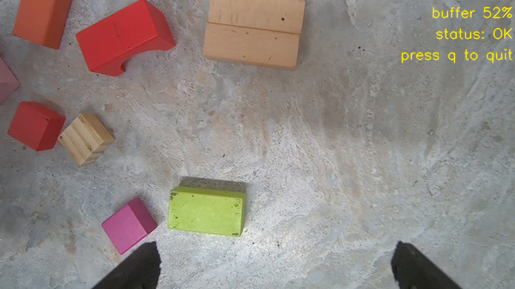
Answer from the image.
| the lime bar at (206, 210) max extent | 62 mm |
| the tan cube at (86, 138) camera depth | 204 mm |
